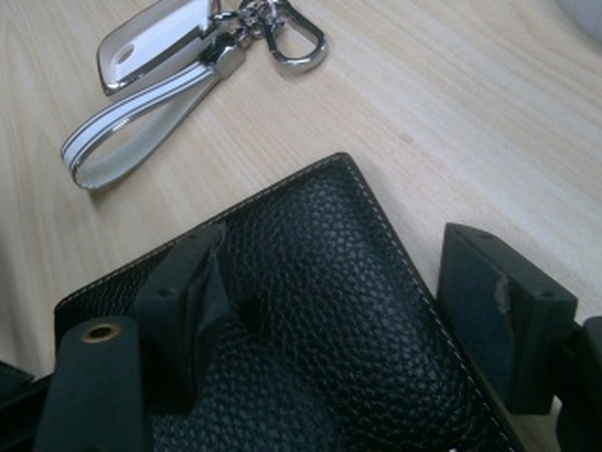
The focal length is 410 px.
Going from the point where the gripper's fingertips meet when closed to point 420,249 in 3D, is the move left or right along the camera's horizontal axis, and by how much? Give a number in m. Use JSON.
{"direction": "right", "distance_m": 0.026}

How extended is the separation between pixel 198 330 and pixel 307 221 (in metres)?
0.051

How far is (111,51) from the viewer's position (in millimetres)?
189

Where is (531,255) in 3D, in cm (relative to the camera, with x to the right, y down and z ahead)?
(5.9, 0.7, 10.4)

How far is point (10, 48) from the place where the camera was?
264 mm

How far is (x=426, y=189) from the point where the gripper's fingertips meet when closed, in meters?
0.035

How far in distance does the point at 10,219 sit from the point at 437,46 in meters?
0.201

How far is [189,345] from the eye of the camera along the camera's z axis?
0.070 meters

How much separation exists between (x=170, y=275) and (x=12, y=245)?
15.3 centimetres

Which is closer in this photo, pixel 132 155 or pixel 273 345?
pixel 273 345

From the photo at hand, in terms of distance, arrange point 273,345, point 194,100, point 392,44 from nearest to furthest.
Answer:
point 273,345
point 392,44
point 194,100

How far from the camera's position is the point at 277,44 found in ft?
0.556

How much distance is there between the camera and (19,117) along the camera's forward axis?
224mm

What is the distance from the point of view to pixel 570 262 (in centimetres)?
10.0

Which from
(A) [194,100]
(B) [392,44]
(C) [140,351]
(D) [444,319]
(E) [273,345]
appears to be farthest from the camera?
(A) [194,100]

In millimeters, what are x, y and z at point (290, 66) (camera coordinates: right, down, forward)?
(-4, -62, 158)

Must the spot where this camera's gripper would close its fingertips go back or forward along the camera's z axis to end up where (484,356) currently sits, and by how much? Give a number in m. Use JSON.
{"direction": "back", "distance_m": 0.037}

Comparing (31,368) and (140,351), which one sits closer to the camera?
(140,351)

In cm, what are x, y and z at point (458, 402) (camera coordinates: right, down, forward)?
(3.1, 3.5, 8.1)

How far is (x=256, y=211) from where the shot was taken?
125mm

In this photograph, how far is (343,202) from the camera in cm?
11.6

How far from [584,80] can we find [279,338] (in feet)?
0.368

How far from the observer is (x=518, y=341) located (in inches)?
2.65

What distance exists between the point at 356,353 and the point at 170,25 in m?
0.165

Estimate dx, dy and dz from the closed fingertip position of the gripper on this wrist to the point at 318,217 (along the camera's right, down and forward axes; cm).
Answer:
(-0.3, -0.9, 0.4)

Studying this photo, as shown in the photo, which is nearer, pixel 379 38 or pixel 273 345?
pixel 273 345

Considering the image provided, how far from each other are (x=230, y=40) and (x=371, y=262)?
0.119m
